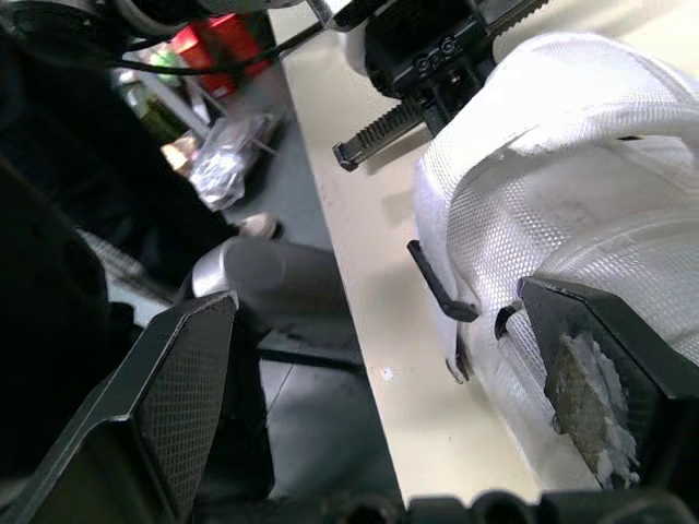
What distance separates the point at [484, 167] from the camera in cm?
About 10.6 cm
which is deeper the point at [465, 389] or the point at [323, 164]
The point at [323, 164]
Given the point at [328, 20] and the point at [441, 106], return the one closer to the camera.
The point at [328, 20]
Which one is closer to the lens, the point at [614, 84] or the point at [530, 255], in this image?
The point at [614, 84]
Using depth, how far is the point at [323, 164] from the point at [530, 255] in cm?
About 16.5 cm
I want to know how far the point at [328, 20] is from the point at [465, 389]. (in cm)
About 14.5 cm
